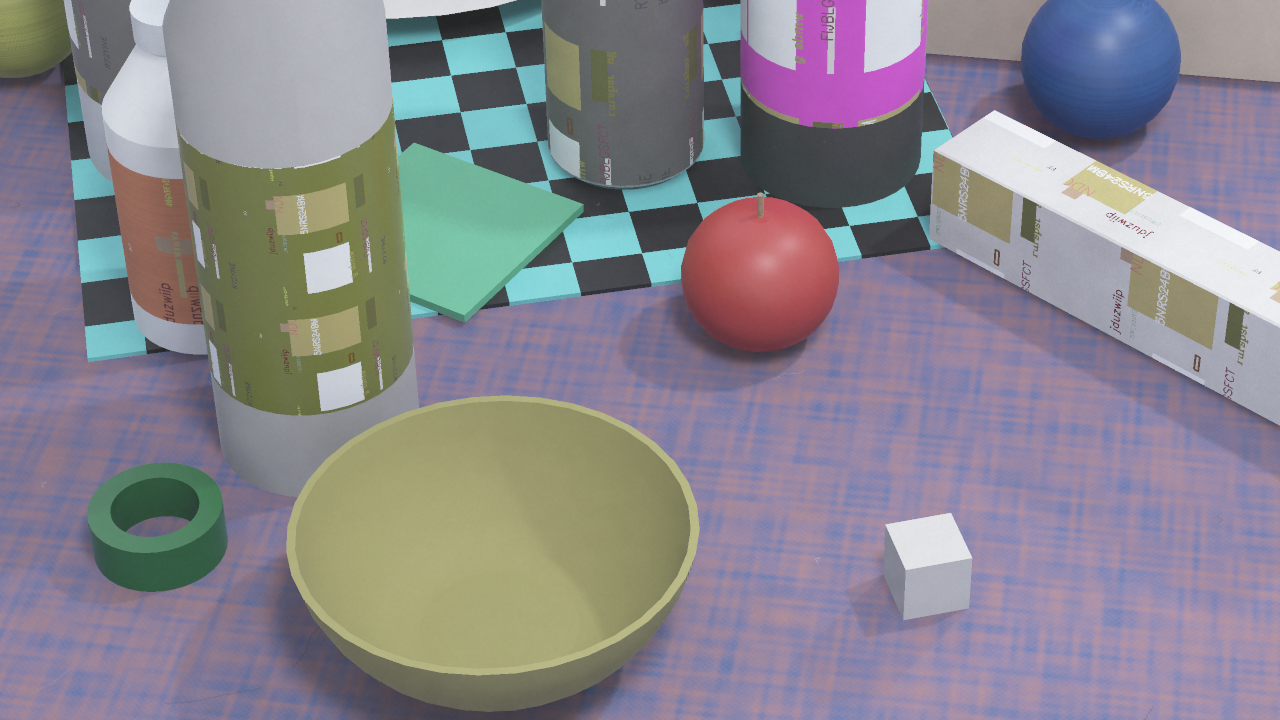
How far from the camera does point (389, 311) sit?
1.108 metres

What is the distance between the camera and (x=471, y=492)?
3.642 ft

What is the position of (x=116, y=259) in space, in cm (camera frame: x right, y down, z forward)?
(-21.3, -4.1, 125.2)

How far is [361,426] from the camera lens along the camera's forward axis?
3.694 feet

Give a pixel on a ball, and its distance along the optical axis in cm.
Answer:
(1100, 64), 126.2 cm

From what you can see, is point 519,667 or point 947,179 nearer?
point 519,667

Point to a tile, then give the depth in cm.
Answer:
(470, 229), 125.7 cm

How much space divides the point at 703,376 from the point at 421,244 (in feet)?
0.454

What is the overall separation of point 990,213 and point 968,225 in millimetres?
15

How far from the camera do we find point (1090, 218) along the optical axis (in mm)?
1185

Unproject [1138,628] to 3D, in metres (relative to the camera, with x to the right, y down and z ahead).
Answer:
(0.175, 0.094, 1.078)

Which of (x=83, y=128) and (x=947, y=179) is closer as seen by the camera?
(x=947, y=179)

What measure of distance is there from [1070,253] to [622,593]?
240 mm

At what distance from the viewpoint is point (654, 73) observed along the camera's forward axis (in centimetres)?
124.4

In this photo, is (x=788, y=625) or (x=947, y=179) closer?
(x=788, y=625)

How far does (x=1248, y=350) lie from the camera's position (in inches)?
45.25

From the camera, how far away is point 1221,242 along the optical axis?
1.171 meters

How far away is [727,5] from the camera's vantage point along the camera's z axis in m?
1.390

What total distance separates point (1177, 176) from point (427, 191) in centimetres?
31.3
